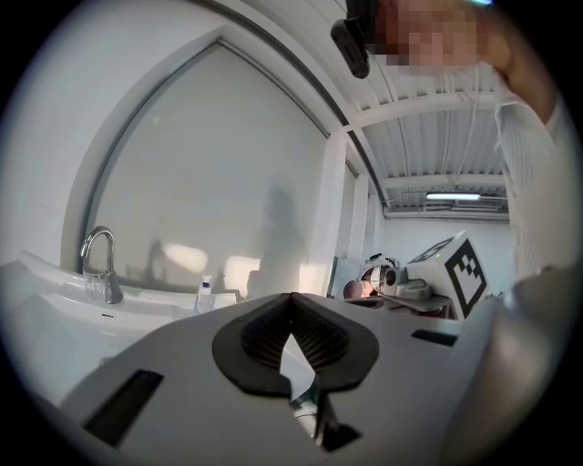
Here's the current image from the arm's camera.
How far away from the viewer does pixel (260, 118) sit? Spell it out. eighty-two centimetres
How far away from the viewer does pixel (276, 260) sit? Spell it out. ninety-eight centimetres
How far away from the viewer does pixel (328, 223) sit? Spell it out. one hundred twenty-six centimetres
